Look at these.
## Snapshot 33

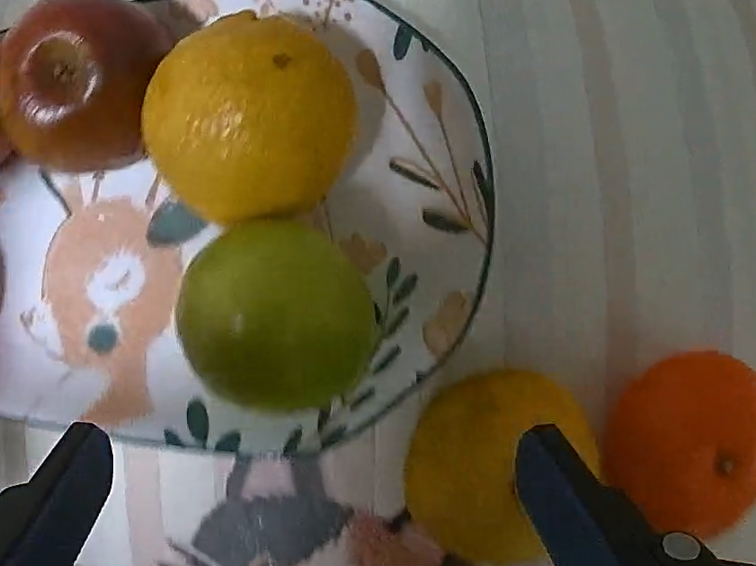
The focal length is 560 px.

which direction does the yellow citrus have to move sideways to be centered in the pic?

right

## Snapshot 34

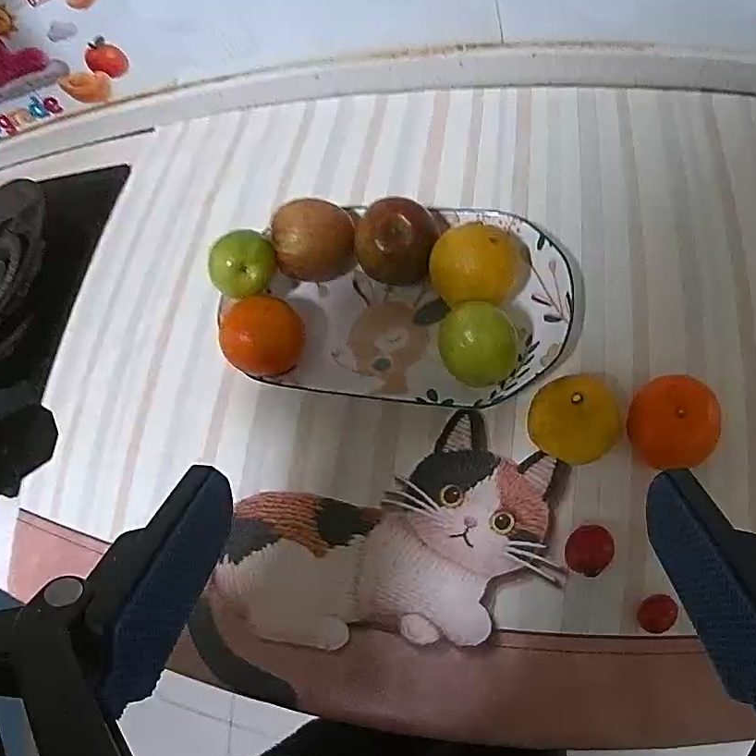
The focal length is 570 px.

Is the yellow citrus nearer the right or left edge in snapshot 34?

right

